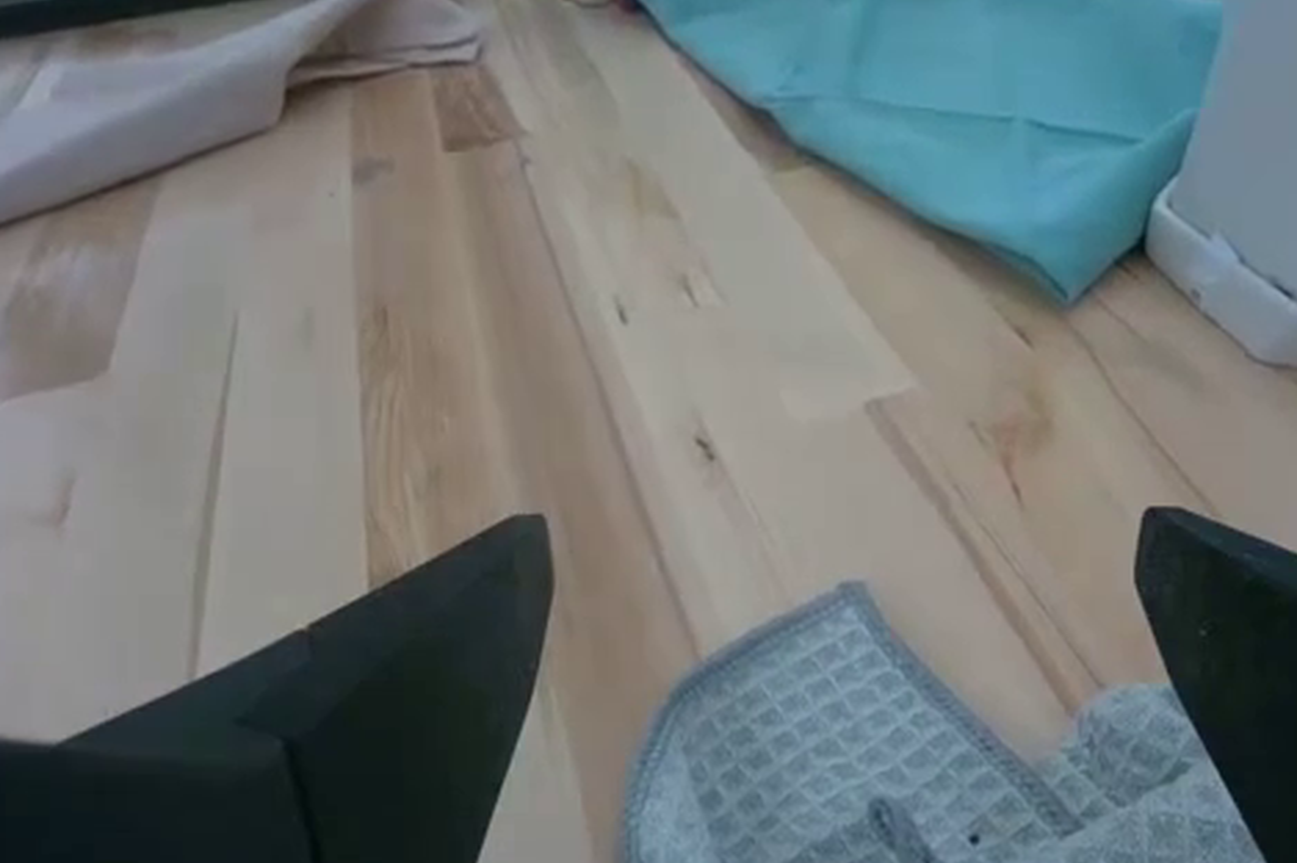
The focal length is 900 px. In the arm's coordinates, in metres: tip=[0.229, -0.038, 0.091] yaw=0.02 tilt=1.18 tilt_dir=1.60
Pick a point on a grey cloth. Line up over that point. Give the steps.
Grey cloth: pixel (822, 770)
Going straight down, the gripper lands at: (823, 841)
Error right in the image ≈ 0.000 m
Error up in the image ≈ 0.016 m
Image right, in the arm's axes = (cos(yaw), sin(yaw)) = (cos(0.02), sin(0.02)) = (1.000, 0.020)
Image up, in the arm's axes = (-sin(yaw), cos(yaw)) = (-0.020, 1.000)
Move = error right × image right + error up × image up = 0.000 × (1.000, 0.020) + 0.016 × (-0.020, 1.000) = (0.000, 0.016) m
Goal = tip + move = (0.229, -0.038) + (0.000, 0.016) = (0.229, -0.022) m
Length of the move = √(0.000² + 0.016²) = 0.016 m
Lined up to begin with (within 0.02 m)? 0.016 < 0.02, so yes
